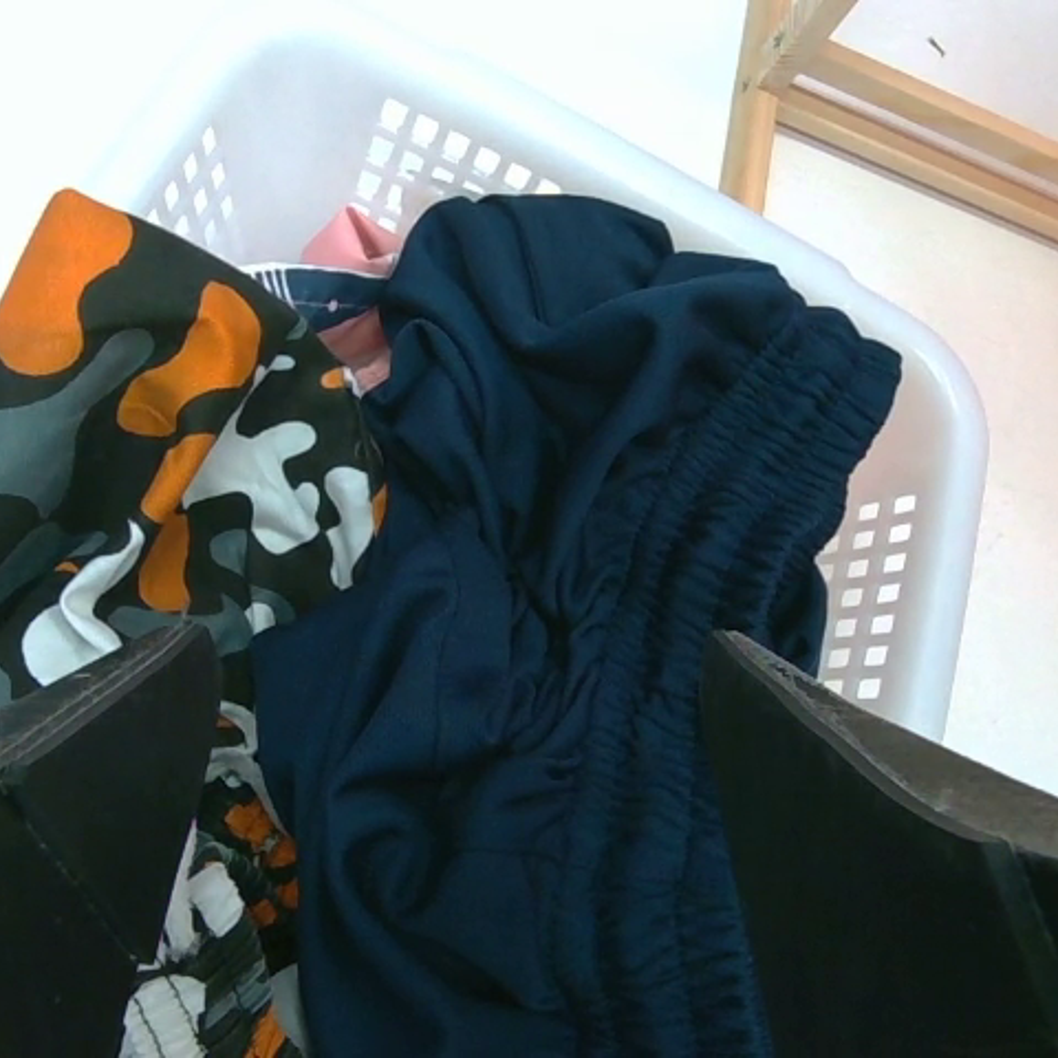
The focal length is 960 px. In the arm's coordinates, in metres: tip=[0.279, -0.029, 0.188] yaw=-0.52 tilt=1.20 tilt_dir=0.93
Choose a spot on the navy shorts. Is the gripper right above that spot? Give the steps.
Navy shorts: pixel (574, 574)
Spot straight below the gripper: (387, 694)
Error right in the image ≈ 0.051 m
Error up in the image ≈ 0.036 m
Image right, in the arm's axes = (cos(yaw), sin(yaw)) = (cos(-0.52), sin(-0.52)) = (0.868, -0.497)
Image up, in the arm's axes = (-sin(yaw), cos(yaw)) = (0.497, 0.868)
Move = error right · image right + error up · image up = 0.051 · (0.868, -0.497) + 0.036 · (0.497, 0.868) = (0.062, 0.006) m
New position = tip + move = (0.279, -0.029) + (0.062, 0.006) = (0.341, -0.023) m
Length of the move = √(0.062² + 0.006²) = 0.062 m
Lined up (within 0.02 m)? 0.062 ≥ 0.02, so no
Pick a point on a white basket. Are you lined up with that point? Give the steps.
White basket: pixel (915, 474)
Spot straight below the gripper: (387, 694)
Error right in the image ≈ 0.173 m
Error up in the image ≈ 0.081 m
Image right, in the arm's axes = (cos(yaw), sin(yaw)) = (cos(-0.52), sin(-0.52)) = (0.868, -0.497)
Image up, in the arm's axes = (-sin(yaw), cos(yaw)) = (0.497, 0.868)
Move = error right · image right + error up · image up = 0.173 · (0.868, -0.497) + 0.081 · (0.497, 0.868) = (0.190, -0.016) m
New position = tip + move = (0.279, -0.029) + (0.190, -0.016) = (0.469, -0.045) m
Length of the move = √(0.190² + (-0.016)²) = 0.191 m
Lined up (within 0.02 m)? 0.191 ≥ 0.02, so no
